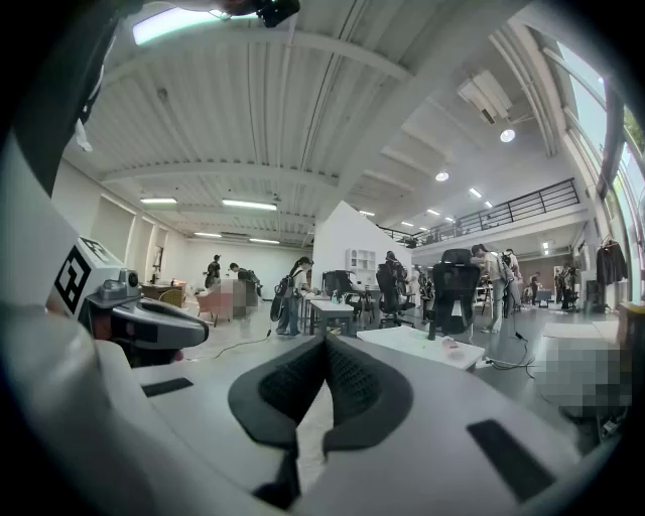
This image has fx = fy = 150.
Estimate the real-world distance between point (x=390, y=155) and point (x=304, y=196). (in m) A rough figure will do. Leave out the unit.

4.7

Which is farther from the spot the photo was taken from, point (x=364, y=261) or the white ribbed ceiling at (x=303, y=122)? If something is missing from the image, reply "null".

point (x=364, y=261)

